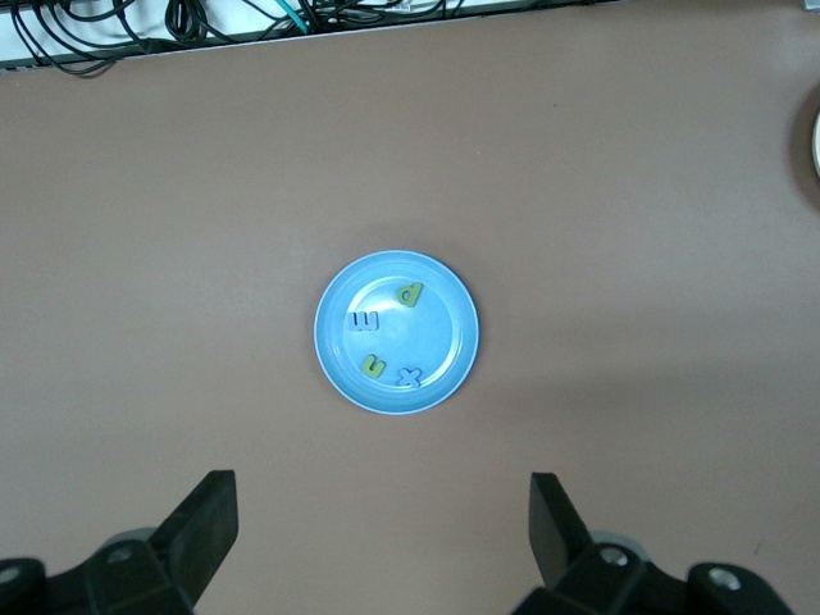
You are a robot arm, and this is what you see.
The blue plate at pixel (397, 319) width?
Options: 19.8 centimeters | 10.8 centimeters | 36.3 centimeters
19.8 centimeters
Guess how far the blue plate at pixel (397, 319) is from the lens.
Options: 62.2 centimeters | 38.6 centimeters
62.2 centimeters
